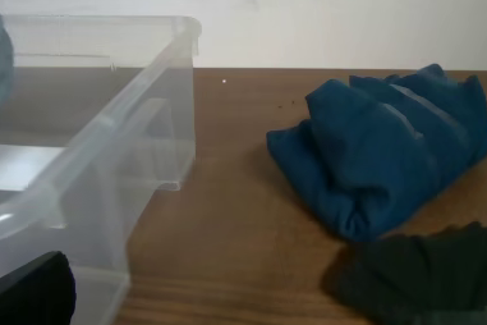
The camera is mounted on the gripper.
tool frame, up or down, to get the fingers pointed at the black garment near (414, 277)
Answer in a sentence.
The gripper should go down.
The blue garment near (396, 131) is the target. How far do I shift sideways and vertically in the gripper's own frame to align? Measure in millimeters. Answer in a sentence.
Move the gripper 92 millimeters right and 62 millimeters down.
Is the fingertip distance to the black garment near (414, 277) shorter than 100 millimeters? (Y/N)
N
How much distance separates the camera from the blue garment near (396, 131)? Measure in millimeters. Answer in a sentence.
I'd say 306 millimeters.
